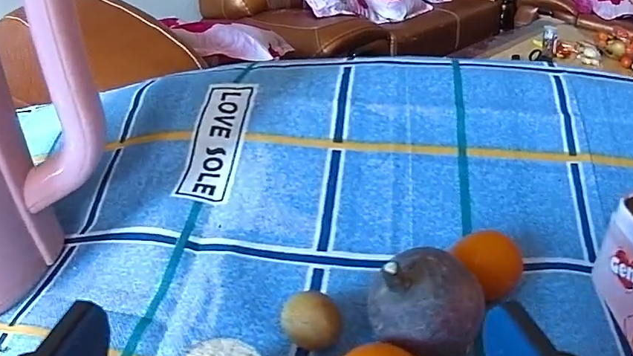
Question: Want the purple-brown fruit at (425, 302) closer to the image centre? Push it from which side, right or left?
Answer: right

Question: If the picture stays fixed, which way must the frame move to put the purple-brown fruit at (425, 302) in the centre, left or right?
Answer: right

